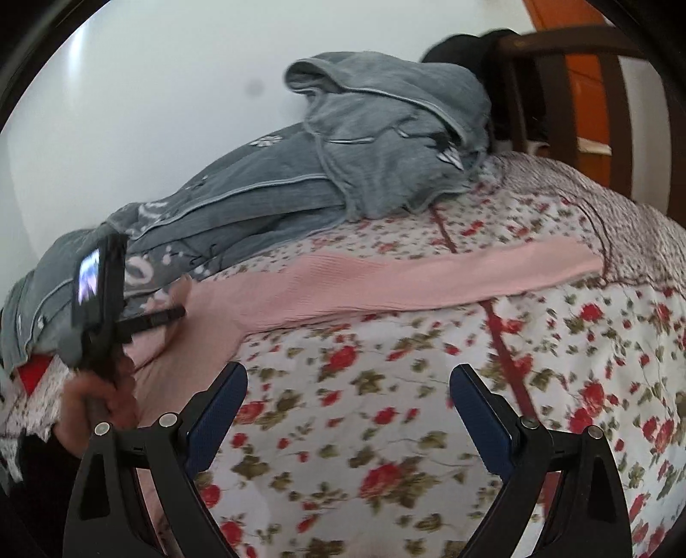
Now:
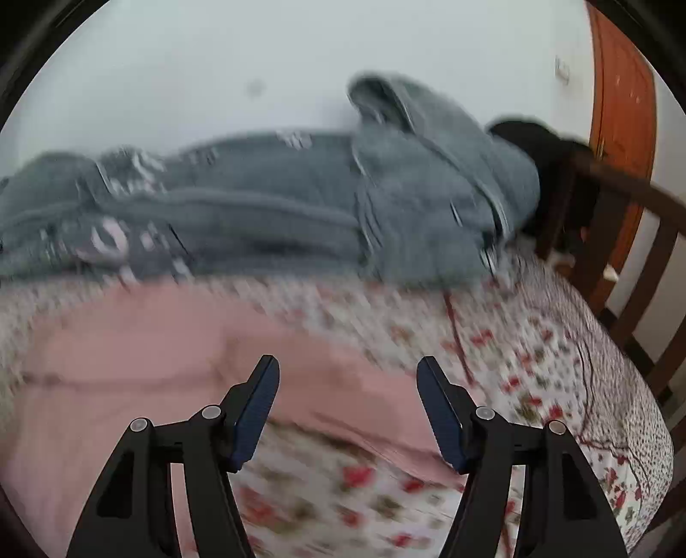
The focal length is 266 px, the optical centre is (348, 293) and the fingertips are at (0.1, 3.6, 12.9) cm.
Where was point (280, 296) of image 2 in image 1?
[281, 258]
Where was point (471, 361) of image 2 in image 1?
[463, 248]
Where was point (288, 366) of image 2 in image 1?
[288, 300]
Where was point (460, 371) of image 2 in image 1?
[448, 255]
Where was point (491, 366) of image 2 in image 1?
[485, 246]
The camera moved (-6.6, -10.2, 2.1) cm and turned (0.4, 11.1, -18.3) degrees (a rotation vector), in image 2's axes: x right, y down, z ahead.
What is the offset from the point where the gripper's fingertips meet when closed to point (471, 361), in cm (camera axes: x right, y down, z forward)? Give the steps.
In image 1: (463, 248)
Lens distortion: too large to triangulate
Depth ~ 30.2 cm
Right of the camera ~ 15.7 cm
Down from the camera ~ 8.7 cm
From the fingertips = (right, down, depth) - fingertips = (15.7, 8.7, 30.2) - (0.1, 3.6, 12.9) = (15.6, 5.1, 17.3) cm
If I closed now, would that point be between the fingertips? no
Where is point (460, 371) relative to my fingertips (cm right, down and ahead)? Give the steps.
In image 1: (448, 255)
Lens distortion: too large to triangulate
Depth ~ 28.4 cm
Right of the camera ~ 13.3 cm
Down from the camera ~ 9.3 cm
From the fingertips = (right, down, depth) - fingertips = (13.3, 9.3, 28.4) - (0.1, 3.6, 12.9) = (13.2, 5.7, 15.5) cm
If I closed now, would that point be between the fingertips? no
